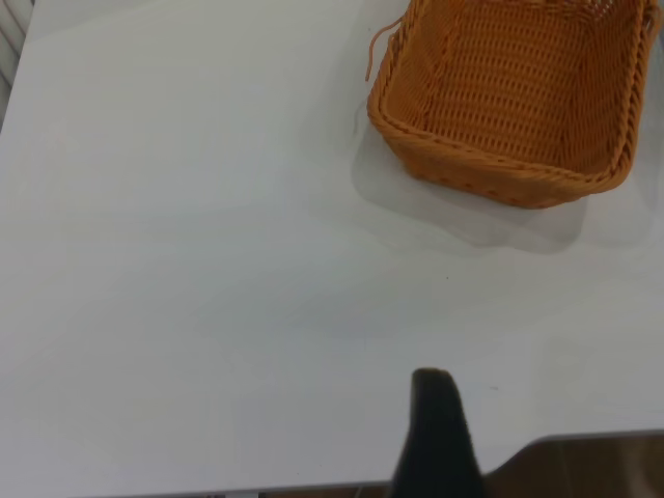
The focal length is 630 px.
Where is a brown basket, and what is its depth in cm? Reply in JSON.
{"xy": [507, 103], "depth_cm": 60.1}
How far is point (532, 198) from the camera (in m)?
0.520
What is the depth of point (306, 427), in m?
0.471
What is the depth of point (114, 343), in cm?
50.3
